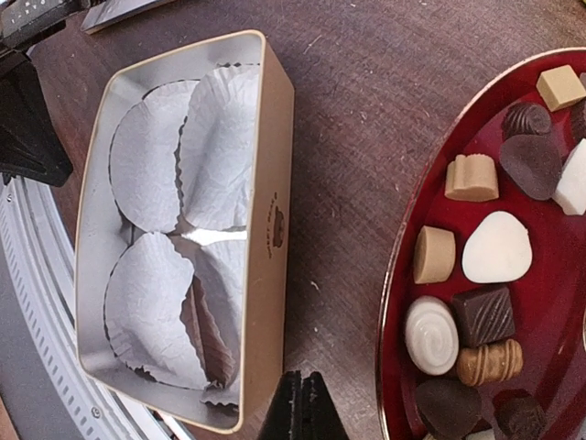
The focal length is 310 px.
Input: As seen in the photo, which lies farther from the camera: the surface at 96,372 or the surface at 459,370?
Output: The surface at 96,372
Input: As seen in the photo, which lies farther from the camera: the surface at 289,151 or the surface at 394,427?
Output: The surface at 289,151
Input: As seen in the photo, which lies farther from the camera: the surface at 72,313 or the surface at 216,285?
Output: The surface at 72,313
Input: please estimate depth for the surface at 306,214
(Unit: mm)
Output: 165 mm
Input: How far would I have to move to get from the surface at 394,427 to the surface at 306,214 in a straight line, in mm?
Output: 116 mm
